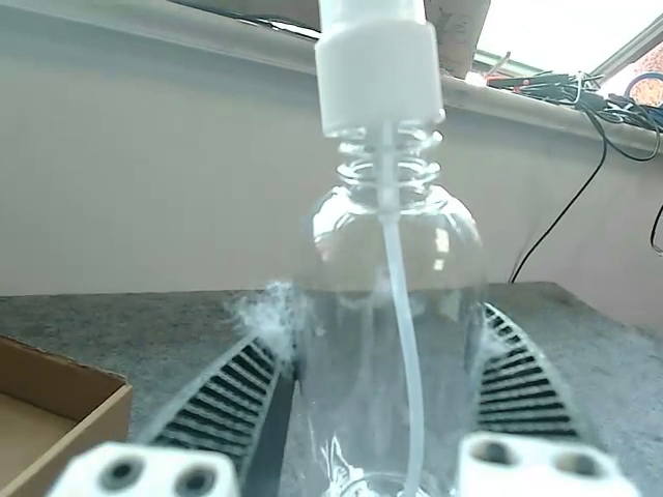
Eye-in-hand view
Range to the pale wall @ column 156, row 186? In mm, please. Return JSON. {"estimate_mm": 441}
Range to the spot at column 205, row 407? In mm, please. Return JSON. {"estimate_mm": 96}
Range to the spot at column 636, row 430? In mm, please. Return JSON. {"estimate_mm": 411}
